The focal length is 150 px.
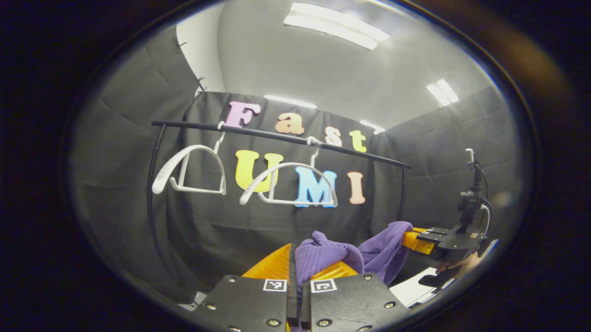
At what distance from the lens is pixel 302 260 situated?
88 mm

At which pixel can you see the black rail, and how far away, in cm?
(277,136), 37.7 cm

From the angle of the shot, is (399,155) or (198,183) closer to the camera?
(198,183)

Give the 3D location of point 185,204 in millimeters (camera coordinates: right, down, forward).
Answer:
(-732, 281, 758)

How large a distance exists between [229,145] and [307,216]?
0.775 meters

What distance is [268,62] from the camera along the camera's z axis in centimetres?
166.6

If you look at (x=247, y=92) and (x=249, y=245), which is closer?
(x=249, y=245)

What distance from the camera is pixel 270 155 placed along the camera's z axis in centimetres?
102.9

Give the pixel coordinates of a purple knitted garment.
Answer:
[344, 258]

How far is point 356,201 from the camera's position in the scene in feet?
3.351

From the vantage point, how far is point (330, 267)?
0.082 meters

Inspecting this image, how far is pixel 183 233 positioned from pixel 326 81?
8.884 ft

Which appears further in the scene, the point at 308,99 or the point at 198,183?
the point at 308,99

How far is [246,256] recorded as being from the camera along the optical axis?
72.1 cm

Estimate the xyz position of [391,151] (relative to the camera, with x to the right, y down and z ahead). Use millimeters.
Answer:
(938, -177, 1215)

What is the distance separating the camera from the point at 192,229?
726 mm

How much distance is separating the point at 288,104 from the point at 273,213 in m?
1.043

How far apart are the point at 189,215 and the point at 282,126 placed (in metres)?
1.047

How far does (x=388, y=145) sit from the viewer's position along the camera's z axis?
1235 mm
